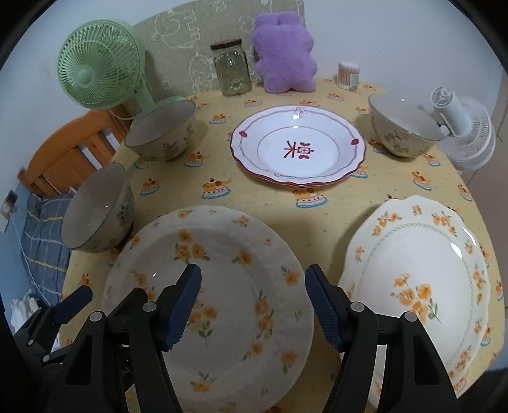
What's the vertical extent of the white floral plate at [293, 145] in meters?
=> Approximately 0.032 meters
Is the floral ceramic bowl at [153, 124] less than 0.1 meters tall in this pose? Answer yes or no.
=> Yes
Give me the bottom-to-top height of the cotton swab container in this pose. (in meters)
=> Approximately 0.068 meters
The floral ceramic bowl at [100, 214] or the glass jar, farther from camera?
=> The glass jar
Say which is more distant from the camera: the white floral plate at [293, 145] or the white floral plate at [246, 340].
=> The white floral plate at [293, 145]
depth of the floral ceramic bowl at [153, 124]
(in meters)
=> Approximately 0.284 meters
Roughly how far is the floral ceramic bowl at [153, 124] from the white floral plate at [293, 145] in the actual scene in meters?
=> Approximately 0.241 meters
